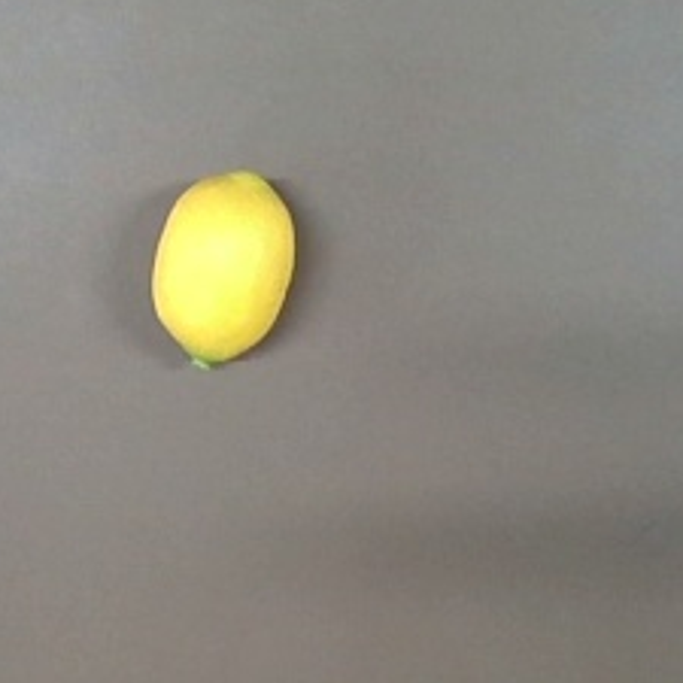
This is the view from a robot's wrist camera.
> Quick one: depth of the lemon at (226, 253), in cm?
51.8 centimetres.
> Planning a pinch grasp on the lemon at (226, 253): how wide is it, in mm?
61 millimetres.
